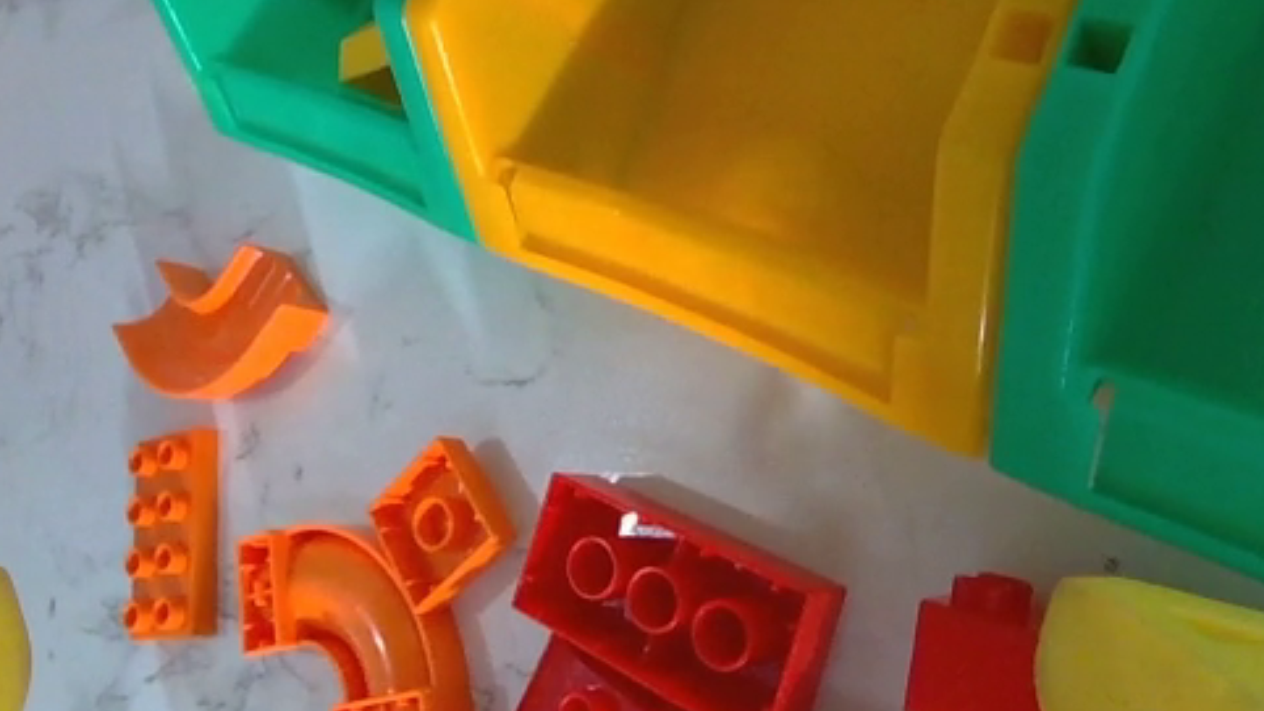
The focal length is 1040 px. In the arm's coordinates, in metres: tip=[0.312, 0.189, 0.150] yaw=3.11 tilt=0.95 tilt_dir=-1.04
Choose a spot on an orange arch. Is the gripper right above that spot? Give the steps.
Orange arch: pixel (226, 321)
Going straight down, the gripper lands at: (910, 606)
Offset right in the picture ≈ -0.209 m
Offset up in the picture ≈ 0.082 m
Picture right, in the arm's axes = (cos(yaw), sin(yaw)) = (cos(3.11), sin(3.11)) = (-1.000, 0.032)
Picture up, in the arm's axes = (-sin(yaw), cos(yaw)) = (-0.032, -1.000)
Move = offset right * picture right + offset up * picture up = -0.209 * (-1.000, 0.032) + 0.082 * (-0.032, -1.000) = (0.206, -0.089) m
New position = tip + move = (0.312, 0.189) + (0.206, -0.089) = (0.518, 0.100) m
Length of the move = sqrt(0.206^2 + (-0.089)^2) = 0.224 m
Lined up (within 0.02 m)? 0.224 >= 0.02, so no
